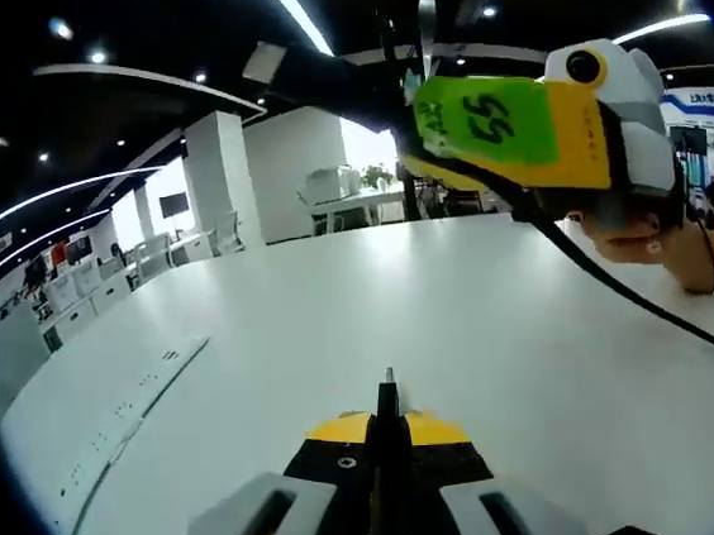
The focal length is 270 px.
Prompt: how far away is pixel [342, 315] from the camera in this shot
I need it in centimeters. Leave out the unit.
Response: 24.0

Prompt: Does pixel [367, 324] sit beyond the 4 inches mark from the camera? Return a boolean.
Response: true

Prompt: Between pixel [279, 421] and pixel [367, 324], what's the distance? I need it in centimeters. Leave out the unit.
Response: 11.0

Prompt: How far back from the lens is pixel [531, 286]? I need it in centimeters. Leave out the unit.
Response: 21.3

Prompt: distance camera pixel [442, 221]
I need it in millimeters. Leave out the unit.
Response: 552

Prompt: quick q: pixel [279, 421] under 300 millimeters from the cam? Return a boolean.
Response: true

